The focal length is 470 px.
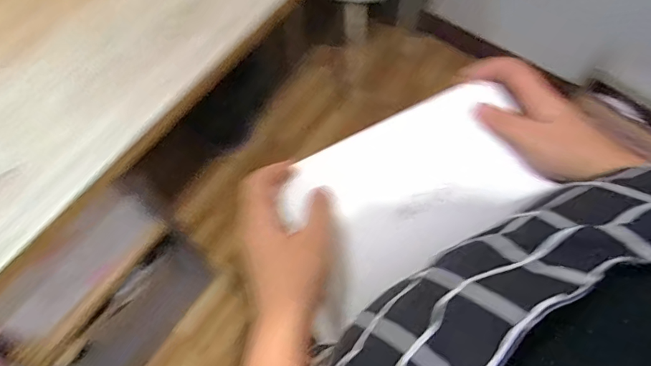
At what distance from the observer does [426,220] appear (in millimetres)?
379

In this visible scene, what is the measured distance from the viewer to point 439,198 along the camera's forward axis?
387mm

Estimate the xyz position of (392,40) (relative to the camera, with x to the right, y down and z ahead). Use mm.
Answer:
(259, -549, 1800)

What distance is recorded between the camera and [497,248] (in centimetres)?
24.5

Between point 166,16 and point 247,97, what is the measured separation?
0.95m

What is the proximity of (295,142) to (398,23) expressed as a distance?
59.7 cm

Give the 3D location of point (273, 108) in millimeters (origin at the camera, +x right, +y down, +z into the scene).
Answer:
(-196, -283, 1759)

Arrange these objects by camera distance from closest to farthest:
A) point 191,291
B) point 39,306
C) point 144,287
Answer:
point 39,306 → point 144,287 → point 191,291

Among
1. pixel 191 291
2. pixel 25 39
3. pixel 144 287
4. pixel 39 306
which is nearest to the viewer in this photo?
pixel 25 39

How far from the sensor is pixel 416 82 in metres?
1.83

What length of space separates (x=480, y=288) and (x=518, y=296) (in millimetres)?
17

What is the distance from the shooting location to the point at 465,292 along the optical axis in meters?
0.22

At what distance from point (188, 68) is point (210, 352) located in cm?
83.2

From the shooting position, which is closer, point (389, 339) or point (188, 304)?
point (389, 339)

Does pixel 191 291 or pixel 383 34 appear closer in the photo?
pixel 191 291

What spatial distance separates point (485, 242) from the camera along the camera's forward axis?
0.25 meters

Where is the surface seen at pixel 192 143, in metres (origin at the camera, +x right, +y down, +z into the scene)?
(-0.499, -0.147, 1.749)

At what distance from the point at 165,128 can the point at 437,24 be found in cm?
124.1

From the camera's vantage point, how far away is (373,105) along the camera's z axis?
181.2 cm

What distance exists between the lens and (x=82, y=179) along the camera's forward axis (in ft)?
2.33

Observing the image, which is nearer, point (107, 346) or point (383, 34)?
point (107, 346)

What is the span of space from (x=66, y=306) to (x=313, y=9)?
1053 mm

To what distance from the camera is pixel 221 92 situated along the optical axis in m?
1.68
